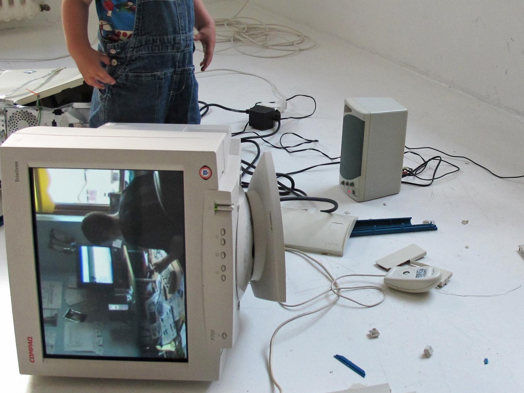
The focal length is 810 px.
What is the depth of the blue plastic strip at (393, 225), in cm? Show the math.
Edges: (351, 231), (435, 224)
Real size ≈ 22.5 cm
Apparent size = √((435 − 351)² + (231 − 224)²) = 84 px
Distance = focal length × real size ÷ apparent size = 810 × 22.5 ÷ 84 = 217.0 cm
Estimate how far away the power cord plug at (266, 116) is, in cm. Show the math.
Edges: (246, 112), (280, 112)
Real size ≈ 11.3 cm
Apparent size = 280 − 246 = 34 px
Distance = focal length × real size ÷ apparent size = 810 × 11.3 ÷ 34 = 269.2 cm
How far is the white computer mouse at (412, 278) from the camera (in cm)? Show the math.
Edges: (384, 277), (439, 280)
Real size ≈ 12.9 cm
Apparent size = √((439 − 384)² + (280 − 277)²) = 55 px
Distance = focal length × real size ÷ apparent size = 810 × 12.9 ÷ 55 = 190.0 cm
